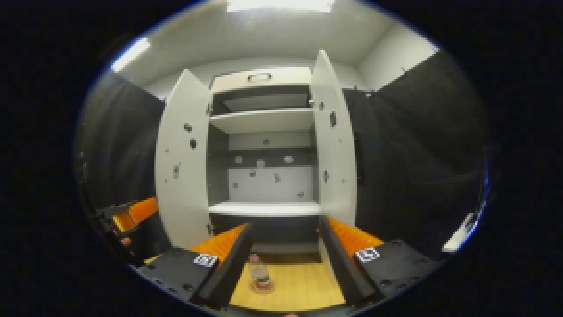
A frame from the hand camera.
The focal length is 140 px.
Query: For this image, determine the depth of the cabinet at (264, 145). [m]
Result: 0.849 meters.
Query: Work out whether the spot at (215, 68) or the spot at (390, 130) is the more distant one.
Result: The spot at (215, 68).
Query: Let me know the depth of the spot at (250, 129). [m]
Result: 0.776 meters.
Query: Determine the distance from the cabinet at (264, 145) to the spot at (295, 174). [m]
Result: 0.278 meters.
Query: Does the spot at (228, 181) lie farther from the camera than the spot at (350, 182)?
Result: Yes.
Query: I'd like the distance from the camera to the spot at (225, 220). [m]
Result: 0.681 meters.
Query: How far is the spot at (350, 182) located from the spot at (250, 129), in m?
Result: 0.659 meters.
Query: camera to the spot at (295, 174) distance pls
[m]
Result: 0.825 meters.
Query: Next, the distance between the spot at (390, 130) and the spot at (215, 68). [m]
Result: 2.464 meters.
